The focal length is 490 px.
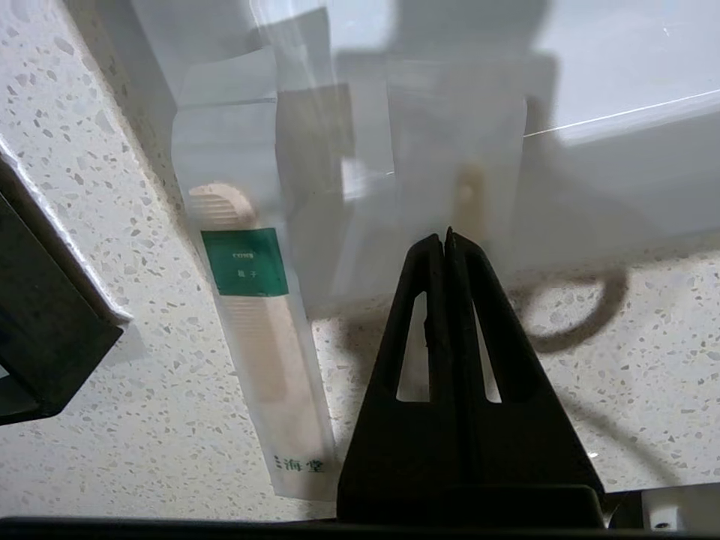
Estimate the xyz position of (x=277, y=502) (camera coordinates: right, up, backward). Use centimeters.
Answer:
(-4.4, -12.5, -26.6)

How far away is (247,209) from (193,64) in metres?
0.059

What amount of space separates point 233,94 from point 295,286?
0.072 m

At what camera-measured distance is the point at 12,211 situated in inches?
7.16

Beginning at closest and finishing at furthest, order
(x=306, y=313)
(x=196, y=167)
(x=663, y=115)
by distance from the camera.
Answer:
(x=196, y=167)
(x=306, y=313)
(x=663, y=115)

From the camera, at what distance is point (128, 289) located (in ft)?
0.677

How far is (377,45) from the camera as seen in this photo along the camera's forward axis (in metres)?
0.242

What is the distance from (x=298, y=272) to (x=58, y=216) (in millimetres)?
92

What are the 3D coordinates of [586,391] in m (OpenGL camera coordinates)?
(0.096, -0.051, -0.198)

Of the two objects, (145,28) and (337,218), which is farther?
(337,218)

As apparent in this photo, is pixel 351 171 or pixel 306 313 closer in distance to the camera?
pixel 306 313

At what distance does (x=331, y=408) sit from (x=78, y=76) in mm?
159

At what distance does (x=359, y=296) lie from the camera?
0.196 meters

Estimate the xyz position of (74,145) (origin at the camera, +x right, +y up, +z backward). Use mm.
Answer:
(-98, 43, -177)

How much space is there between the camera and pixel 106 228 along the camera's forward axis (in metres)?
0.193

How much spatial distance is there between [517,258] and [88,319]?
0.555ft

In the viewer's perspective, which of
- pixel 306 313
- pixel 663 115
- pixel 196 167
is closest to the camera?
pixel 196 167

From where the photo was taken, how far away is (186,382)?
22.9 cm

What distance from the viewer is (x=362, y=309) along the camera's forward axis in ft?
0.641

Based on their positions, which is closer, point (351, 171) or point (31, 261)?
point (31, 261)

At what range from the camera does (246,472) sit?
25.6cm

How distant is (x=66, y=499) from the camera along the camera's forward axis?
291 mm

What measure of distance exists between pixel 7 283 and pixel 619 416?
241mm
